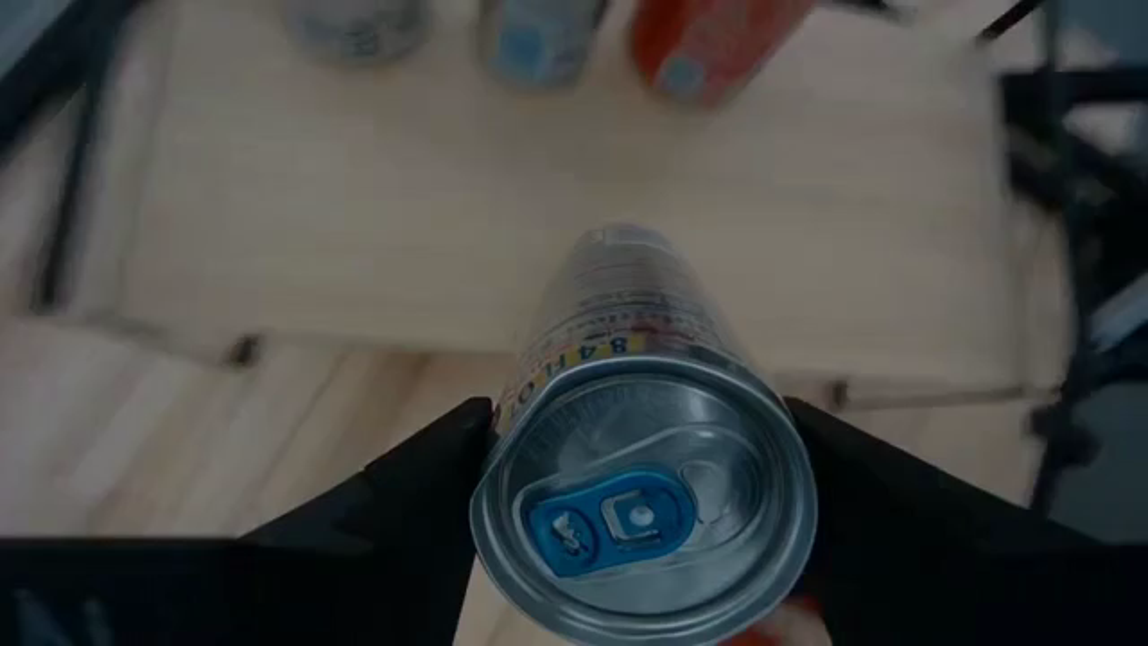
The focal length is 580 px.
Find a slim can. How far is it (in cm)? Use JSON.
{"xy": [535, 38], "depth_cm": 22.7}
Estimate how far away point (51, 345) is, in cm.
32.7
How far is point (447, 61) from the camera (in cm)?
25.0
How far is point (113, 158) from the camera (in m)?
0.203
